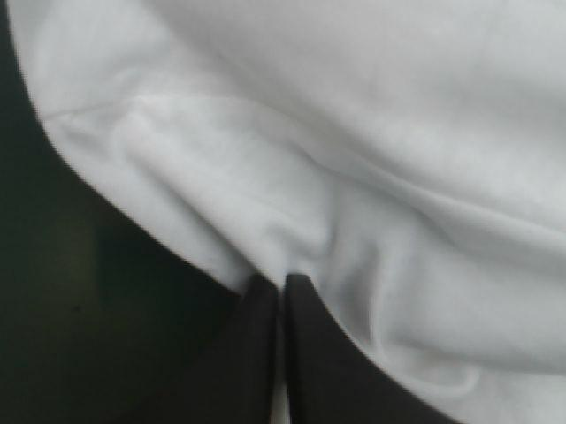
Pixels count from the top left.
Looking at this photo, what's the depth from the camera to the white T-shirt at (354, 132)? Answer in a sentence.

The white T-shirt at (354, 132) is at a depth of 10.6 centimeters.

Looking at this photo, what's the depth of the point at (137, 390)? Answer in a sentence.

The point at (137, 390) is at a depth of 11.9 centimeters.

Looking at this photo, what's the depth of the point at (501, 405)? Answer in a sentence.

The point at (501, 405) is at a depth of 11.9 centimeters.

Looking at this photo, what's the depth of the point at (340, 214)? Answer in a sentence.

The point at (340, 214) is at a depth of 11.4 centimeters.

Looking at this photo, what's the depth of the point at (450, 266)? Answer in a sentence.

The point at (450, 266) is at a depth of 11.4 centimeters.

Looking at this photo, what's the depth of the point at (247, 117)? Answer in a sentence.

The point at (247, 117) is at a depth of 11.2 centimeters.

